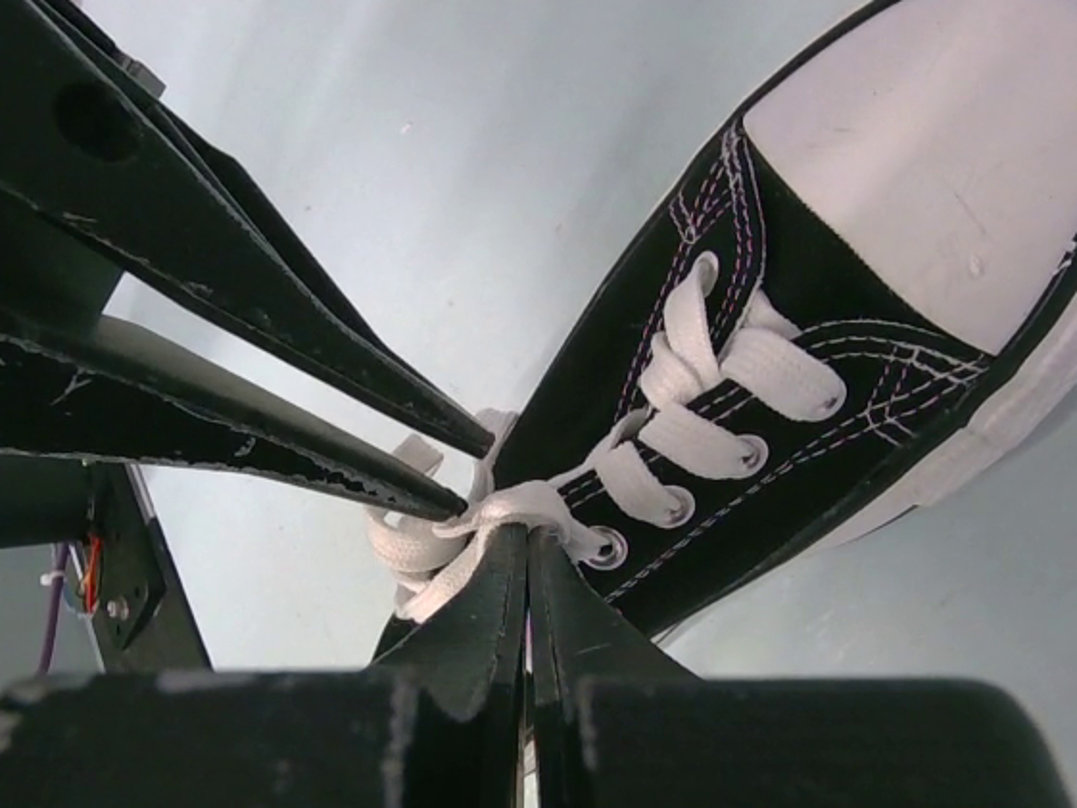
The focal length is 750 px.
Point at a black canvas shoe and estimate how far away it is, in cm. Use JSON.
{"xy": [885, 267], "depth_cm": 12.3}
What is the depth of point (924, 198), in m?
0.120
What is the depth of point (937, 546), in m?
0.161
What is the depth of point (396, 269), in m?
0.282
